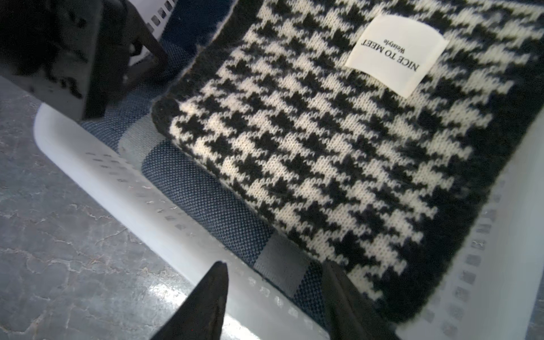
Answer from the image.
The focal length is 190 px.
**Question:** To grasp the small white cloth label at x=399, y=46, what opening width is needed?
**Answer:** I'd estimate 5.1 cm.

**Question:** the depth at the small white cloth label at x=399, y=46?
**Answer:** Approximately 13.2 cm.

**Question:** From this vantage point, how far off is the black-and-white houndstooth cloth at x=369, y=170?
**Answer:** Roughly 12.0 cm.

